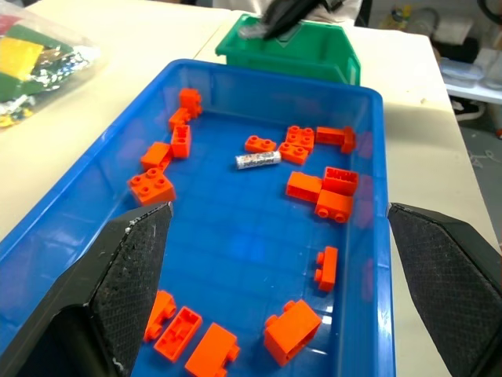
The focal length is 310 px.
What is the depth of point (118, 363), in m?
0.063
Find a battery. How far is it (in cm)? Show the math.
Location: (253, 160)
Edge pixels: (236, 163), (280, 156)
Apparent size = √((280 - 236)² + (163 - 156)²) = 45 px
True size ≈ 4.6 cm
Depth = focal length · true size / apparent size = 310 · 4.6 / 45 = 31.7 cm
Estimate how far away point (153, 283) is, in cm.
8.1
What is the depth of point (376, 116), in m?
0.298
